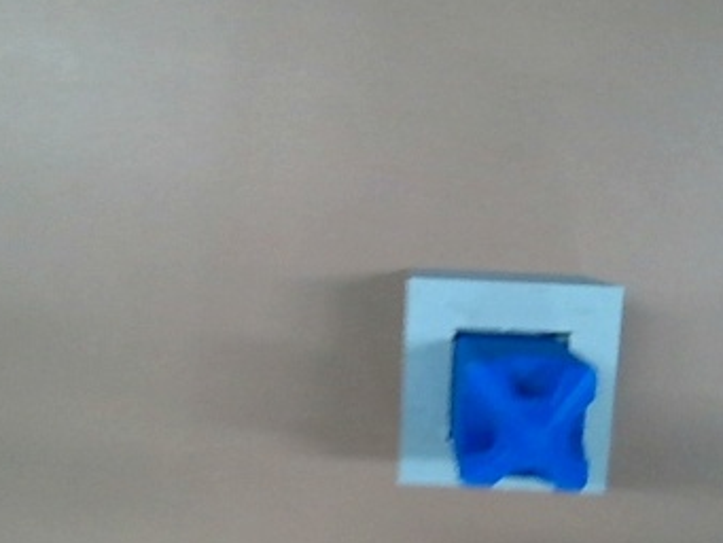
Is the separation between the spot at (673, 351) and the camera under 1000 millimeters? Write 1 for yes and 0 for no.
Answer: 1
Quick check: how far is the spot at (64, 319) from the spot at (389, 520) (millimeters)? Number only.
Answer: 204
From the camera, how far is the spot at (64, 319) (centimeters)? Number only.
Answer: 43.3
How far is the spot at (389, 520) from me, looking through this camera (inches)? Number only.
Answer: 16.9
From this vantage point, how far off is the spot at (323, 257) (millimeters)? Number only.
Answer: 425
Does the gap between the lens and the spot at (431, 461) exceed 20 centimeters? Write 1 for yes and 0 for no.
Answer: 1
